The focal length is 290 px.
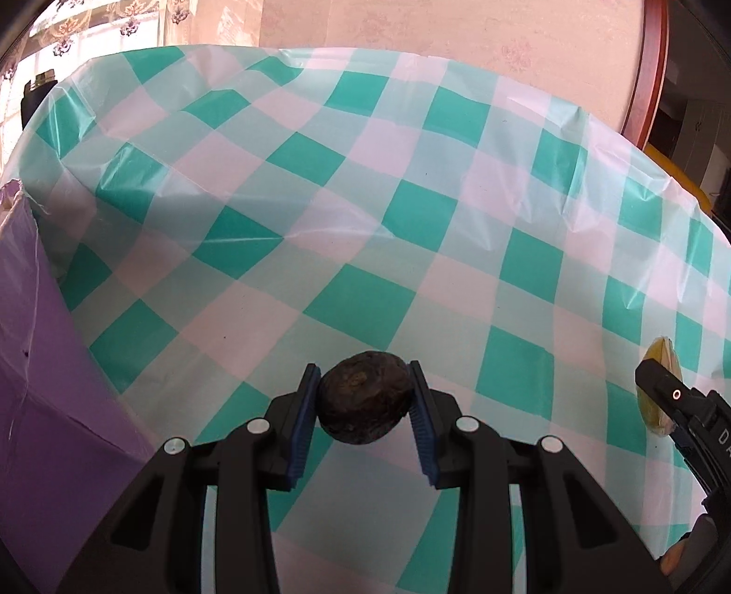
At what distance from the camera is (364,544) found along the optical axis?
90mm

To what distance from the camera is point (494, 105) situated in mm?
220

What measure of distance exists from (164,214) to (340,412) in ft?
0.672

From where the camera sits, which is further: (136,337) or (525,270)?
(525,270)

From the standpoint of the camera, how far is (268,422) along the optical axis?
7.5 centimetres

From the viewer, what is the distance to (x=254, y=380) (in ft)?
0.463

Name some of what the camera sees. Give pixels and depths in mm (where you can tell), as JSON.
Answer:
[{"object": "purple box", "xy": [34, 368]}, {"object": "green-and-white checked tablecloth", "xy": [412, 218], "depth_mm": 250}]

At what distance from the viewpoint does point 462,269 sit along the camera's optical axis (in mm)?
229

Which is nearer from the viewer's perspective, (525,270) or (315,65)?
(525,270)

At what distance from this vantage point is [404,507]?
0.343 ft

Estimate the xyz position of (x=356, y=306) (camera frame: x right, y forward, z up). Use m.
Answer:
(-0.006, 0.188, -0.006)

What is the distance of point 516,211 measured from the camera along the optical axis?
0.235 metres

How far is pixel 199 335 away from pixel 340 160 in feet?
0.647

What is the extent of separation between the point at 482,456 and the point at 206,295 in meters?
0.187

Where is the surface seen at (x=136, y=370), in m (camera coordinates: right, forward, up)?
(-0.138, 0.129, -0.044)

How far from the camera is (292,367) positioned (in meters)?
0.151

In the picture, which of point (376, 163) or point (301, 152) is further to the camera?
point (376, 163)
